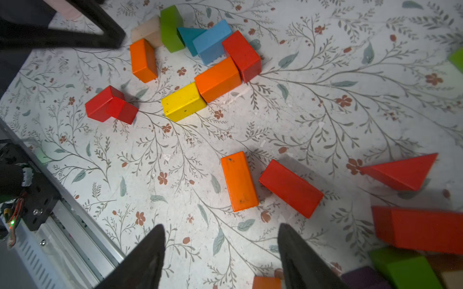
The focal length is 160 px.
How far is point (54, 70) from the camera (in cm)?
37.8
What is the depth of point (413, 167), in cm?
14.9
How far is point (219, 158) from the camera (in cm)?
22.9
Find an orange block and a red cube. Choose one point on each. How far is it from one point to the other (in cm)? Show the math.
Orange block: pixel (219, 79), depth ≈ 22.5 cm
Red cube: pixel (238, 49), depth ≈ 22.6 cm
Offset across the image ≈ 4.8 cm
Depth offset = 22.6 − 22.5 = 0.1 cm
Straight-line distance = √(offset across the image² + depth offset²) = √(4.8² + 0.1²) = 4.8 cm
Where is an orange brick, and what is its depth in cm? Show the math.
Location: (241, 191)
Opposite edges: (227, 184), (251, 177)
Apparent size = √((251 − 227)² + (184 − 177)²) = 25 px
Real size ≈ 2.9 cm
Depth = focal length × real size ÷ apparent size = 160 × 2.9 ÷ 25 = 18.6 cm
